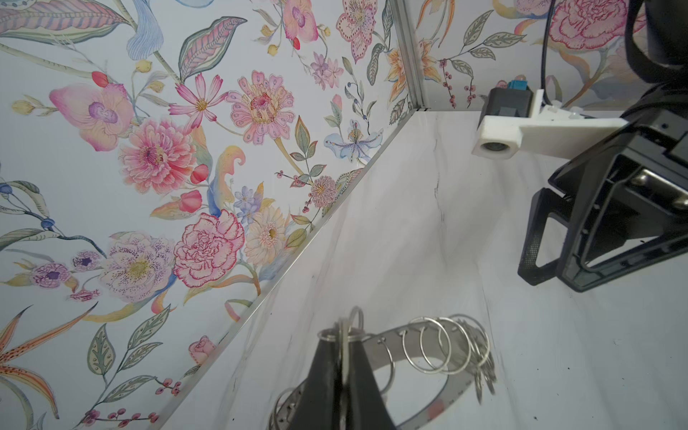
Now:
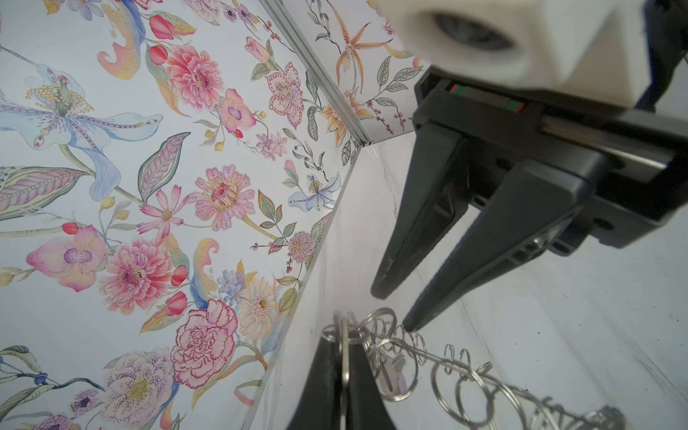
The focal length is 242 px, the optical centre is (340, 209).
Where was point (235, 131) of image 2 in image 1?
[293, 39]
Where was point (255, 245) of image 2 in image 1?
[280, 173]
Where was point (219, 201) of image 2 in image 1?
[257, 111]
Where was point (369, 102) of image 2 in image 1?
[443, 61]
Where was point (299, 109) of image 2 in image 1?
[365, 41]
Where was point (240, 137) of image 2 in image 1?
[296, 48]
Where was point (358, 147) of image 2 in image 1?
[411, 110]
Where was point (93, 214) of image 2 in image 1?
[126, 72]
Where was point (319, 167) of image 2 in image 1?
[366, 116]
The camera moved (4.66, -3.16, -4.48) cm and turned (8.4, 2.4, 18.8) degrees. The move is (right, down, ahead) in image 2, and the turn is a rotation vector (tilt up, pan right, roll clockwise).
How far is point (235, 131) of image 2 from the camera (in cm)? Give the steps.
Same point in image 1: (293, 39)
Lens distortion: small, but non-square pixels can throw off triangulation
Depth ≈ 61.2 cm
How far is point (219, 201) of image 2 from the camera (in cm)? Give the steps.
Same point in image 1: (257, 111)
Lens distortion: small, but non-square pixels can throw off triangulation
Depth ≈ 57.3 cm
